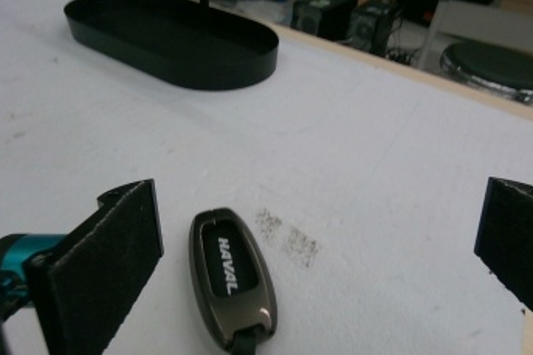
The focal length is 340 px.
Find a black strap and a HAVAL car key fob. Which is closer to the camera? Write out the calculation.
Black strap: pixel (244, 344), depth ≈ 15.7 cm
HAVAL car key fob: pixel (233, 286), depth ≈ 17.9 cm
Depths: 15.7 < 17.9
Closer to the camera: black strap
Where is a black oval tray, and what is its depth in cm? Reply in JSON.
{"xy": [196, 45], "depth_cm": 43.6}
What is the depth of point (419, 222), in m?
0.243
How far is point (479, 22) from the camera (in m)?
1.561
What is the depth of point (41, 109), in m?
0.309
